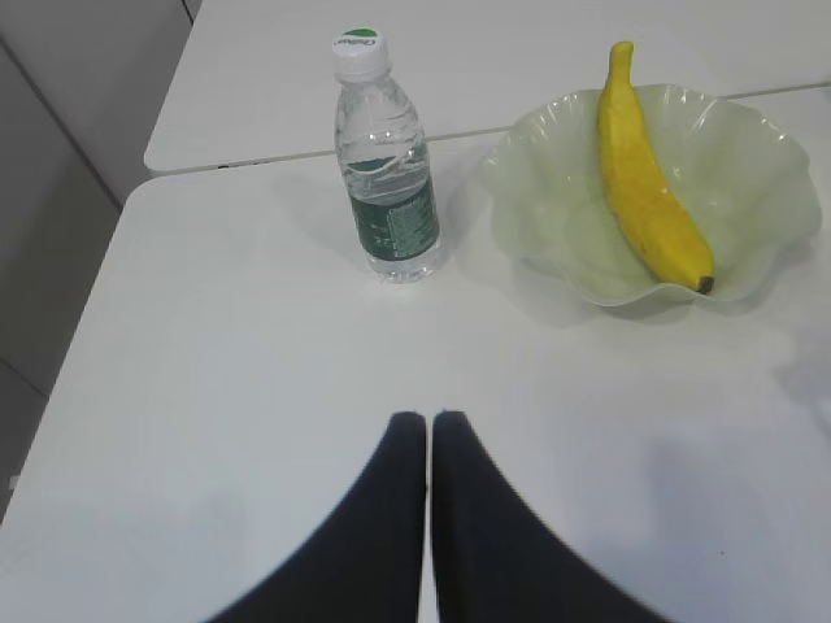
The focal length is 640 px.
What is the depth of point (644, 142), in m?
0.468
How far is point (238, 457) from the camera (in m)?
0.395
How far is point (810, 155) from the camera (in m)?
0.497
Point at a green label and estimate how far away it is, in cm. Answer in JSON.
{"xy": [396, 232], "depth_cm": 42.1}
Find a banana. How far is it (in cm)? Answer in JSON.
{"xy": [656, 223], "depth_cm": 42.0}
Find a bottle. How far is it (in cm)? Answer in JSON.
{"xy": [379, 133], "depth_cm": 37.7}
